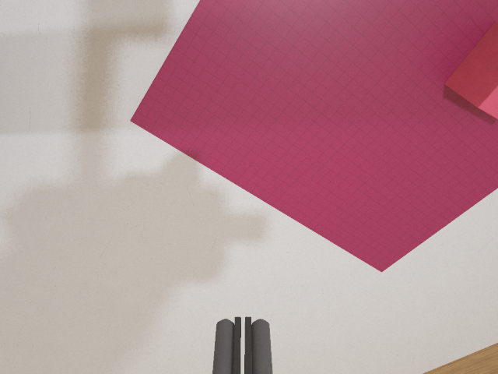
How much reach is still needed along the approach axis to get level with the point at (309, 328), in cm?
Roughly 21.7 centimetres

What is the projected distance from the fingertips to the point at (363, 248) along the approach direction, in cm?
Roughly 21.2 centimetres

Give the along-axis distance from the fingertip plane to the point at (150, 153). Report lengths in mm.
Roughly 212 millimetres

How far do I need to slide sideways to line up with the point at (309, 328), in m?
Right 0.081 metres

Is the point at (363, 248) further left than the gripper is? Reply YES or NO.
NO

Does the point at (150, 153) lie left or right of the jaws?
Left

